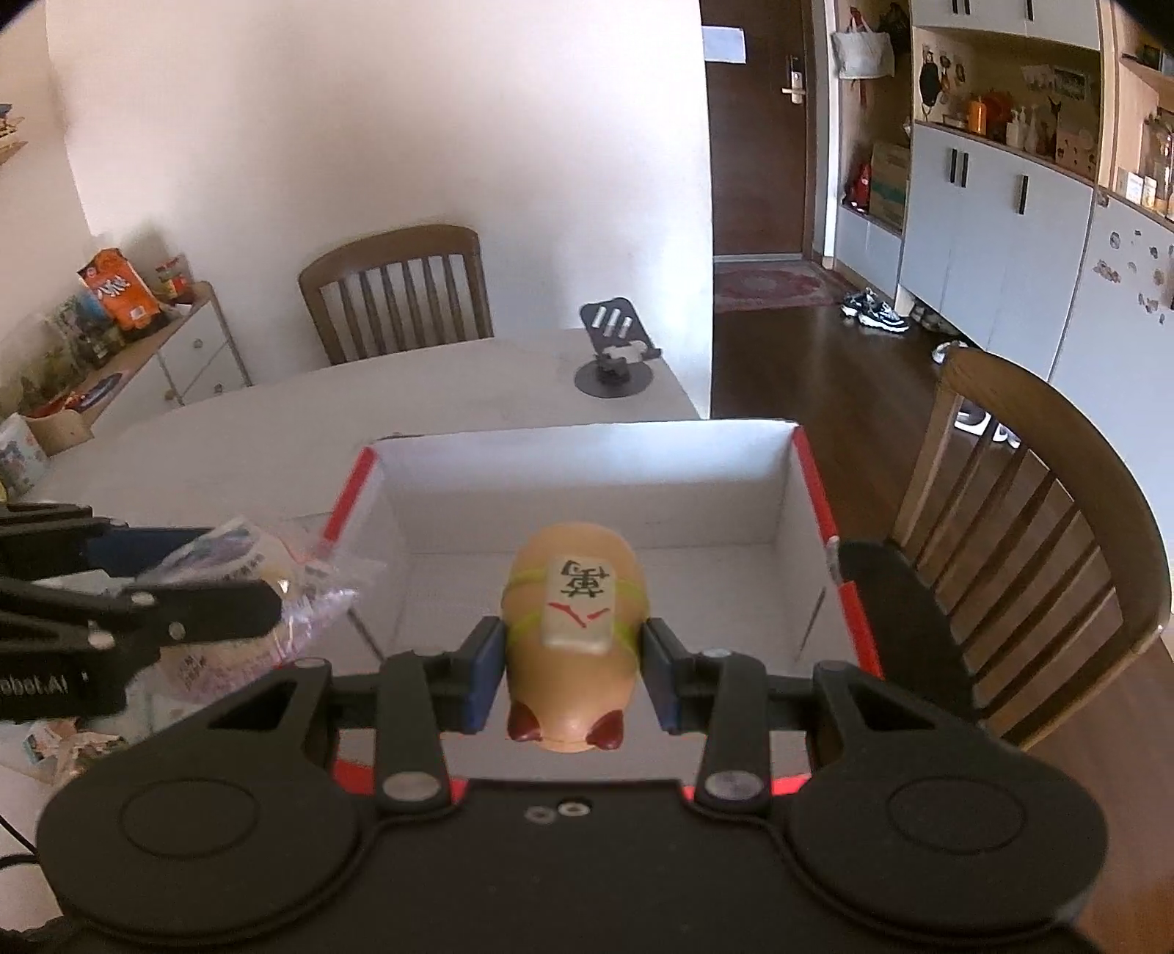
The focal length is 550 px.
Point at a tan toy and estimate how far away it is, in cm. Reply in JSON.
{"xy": [572, 601], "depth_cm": 13.1}
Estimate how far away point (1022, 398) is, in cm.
47.2
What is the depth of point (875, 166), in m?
1.92
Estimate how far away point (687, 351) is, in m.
1.42
